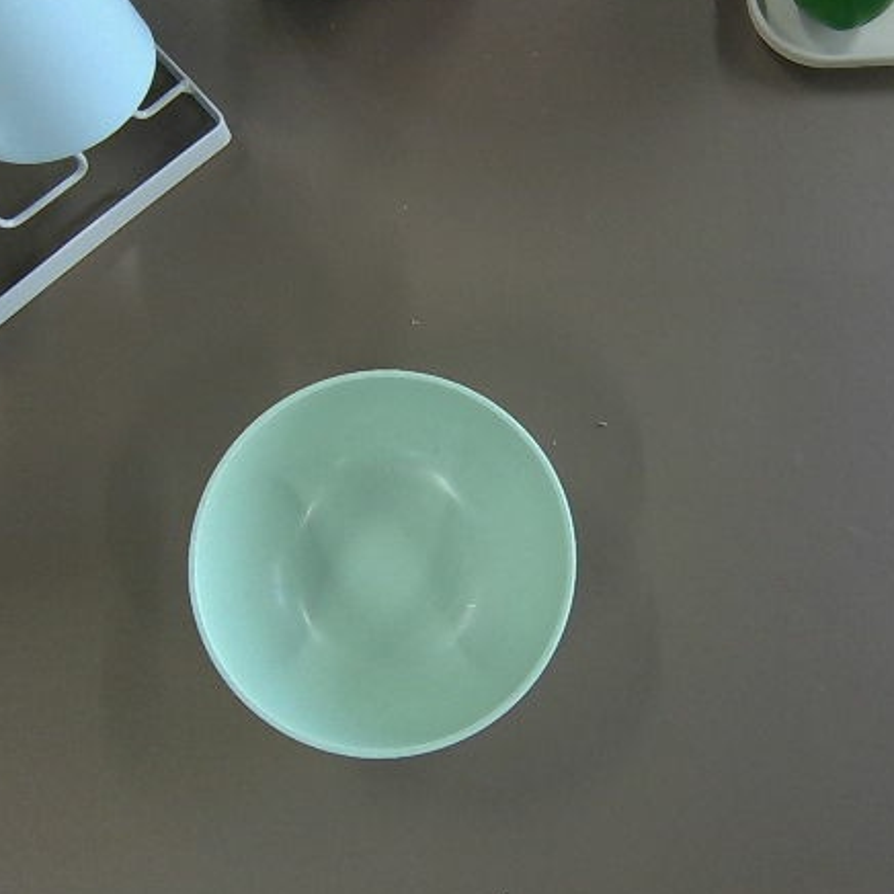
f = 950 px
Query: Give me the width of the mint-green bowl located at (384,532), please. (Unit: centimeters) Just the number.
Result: 13.3
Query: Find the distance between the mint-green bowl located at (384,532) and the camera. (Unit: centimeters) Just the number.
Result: 38.8
